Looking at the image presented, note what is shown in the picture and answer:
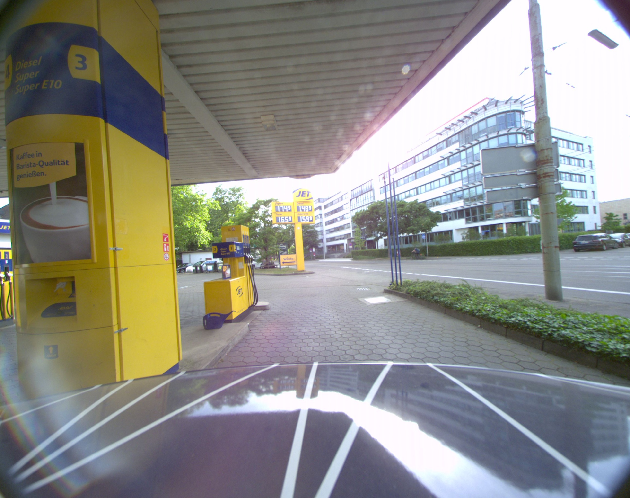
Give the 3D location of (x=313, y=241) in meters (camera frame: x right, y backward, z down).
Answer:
(-0.92, -64.23, -2.79)

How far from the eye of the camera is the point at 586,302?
6443 millimetres

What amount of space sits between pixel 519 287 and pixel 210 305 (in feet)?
37.0

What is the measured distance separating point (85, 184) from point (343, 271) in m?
20.3

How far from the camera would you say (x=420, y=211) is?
30962 millimetres

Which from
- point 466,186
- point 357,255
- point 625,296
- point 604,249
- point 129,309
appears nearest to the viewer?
point 129,309

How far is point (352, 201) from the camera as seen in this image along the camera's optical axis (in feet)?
210

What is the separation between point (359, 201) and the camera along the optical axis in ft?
201

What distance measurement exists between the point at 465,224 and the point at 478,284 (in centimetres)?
3071

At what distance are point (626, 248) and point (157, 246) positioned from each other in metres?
38.0

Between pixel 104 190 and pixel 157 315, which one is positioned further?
pixel 157 315

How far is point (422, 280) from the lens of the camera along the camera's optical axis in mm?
12549

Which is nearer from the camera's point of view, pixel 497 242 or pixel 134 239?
pixel 134 239

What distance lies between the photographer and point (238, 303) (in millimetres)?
5081

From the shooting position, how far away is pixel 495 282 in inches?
406

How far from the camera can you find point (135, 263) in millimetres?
2248

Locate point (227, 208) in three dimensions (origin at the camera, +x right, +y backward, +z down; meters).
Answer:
(-23.40, -58.26, -11.38)

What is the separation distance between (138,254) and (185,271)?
32037 mm

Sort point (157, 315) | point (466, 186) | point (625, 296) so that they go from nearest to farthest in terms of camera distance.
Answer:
point (157, 315) → point (625, 296) → point (466, 186)

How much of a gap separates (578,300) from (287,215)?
712 inches

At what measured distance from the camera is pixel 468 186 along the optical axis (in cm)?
3456

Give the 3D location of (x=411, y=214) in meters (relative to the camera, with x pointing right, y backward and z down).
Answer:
(13.11, -30.47, -5.10)

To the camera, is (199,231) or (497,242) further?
(199,231)
